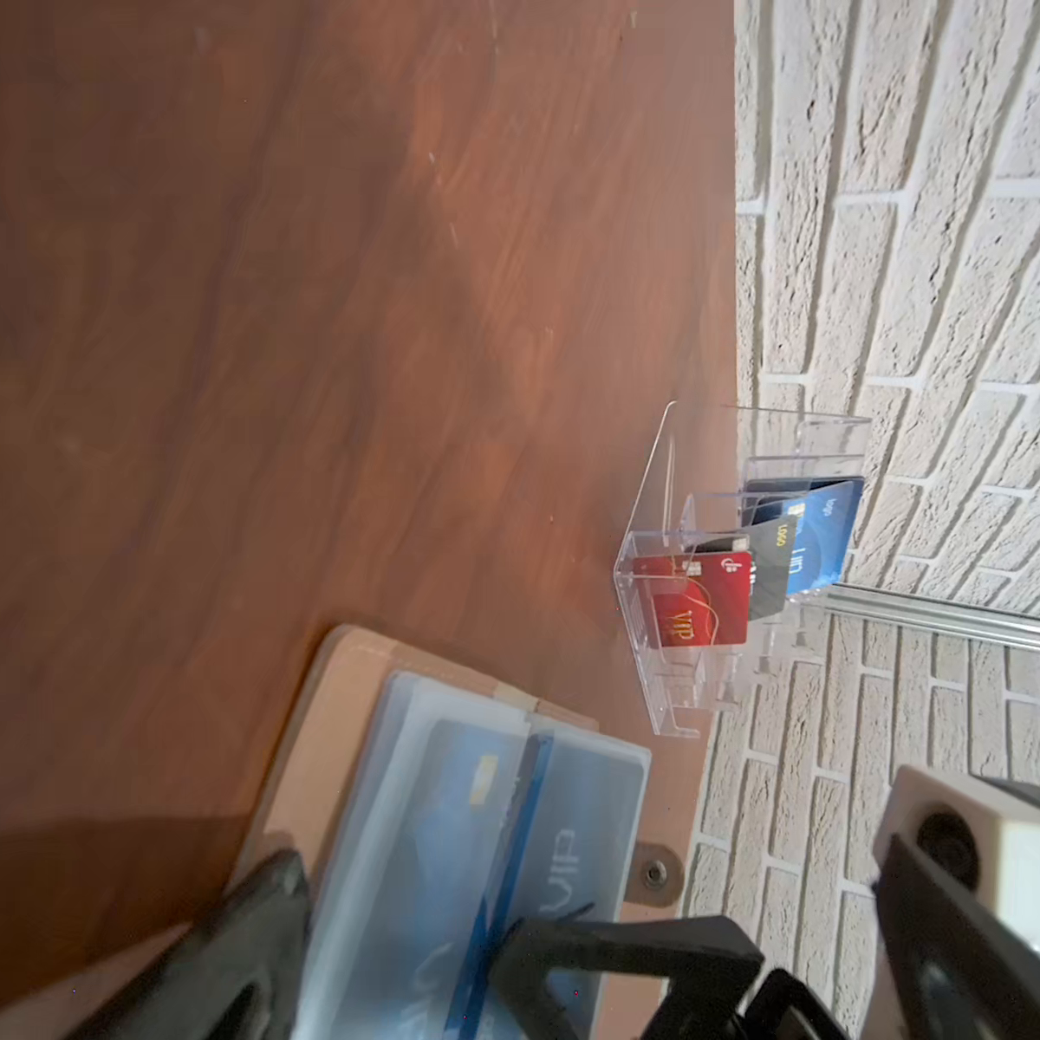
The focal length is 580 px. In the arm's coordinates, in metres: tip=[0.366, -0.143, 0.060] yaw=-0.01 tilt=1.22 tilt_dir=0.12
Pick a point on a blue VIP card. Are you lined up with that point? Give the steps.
Blue VIP card: at (826, 507)
Where the gripper would land, going straight down: (388, 798)
Offset right in the picture ≈ 0.228 m
Offset up in the picture ≈ -0.007 m (measured parallel to the ground, though from here the point appears above the landing spot)
Picture right, in the arm's axes = (cos(yaw), sin(yaw)) = (cos(-0.01), sin(-0.01)) = (1.000, -0.010)
Picture up, in the arm's axes = (-sin(yaw), cos(yaw)) = (0.010, 1.000)
Move = offset right × picture right + offset up × picture up = 0.228 × (1.000, -0.010) + (-0.007) × (0.010, 1.000) = (0.228, -0.009) m
New position = tip + move = (0.366, -0.143) + (0.228, -0.009) = (0.594, -0.152) m
Distance to move = √(0.228² + (-0.009)²) = 0.228 m
Lined up (within 0.02 m)? 0.228 ≥ 0.02, so no
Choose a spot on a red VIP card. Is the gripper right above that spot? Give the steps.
Red VIP card: at (698, 604)
Where the gripper would land, going straight down: (388, 798)
Offset right in the picture ≈ 0.200 m
Offset up in the picture ≈ -0.053 m (measured parallel to the ground, though from here the point appears above the landing spot)
Picture right, in the arm's axes = (cos(yaw), sin(yaw)) = (cos(-0.01), sin(-0.01)) = (1.000, -0.010)
Picture up, in the arm's axes = (-sin(yaw), cos(yaw)) = (0.010, 1.000)
Move = offset right × picture right + offset up × picture up = 0.200 × (1.000, -0.010) + (-0.053) × (0.010, 1.000) = (0.199, -0.055) m
New position = tip + move = (0.366, -0.143) + (0.199, -0.055) = (0.565, -0.198) m
Distance to move = √(0.199² + (-0.055)²) = 0.206 m
Lined up (within 0.02 m)? 0.206 ≥ 0.02, so no
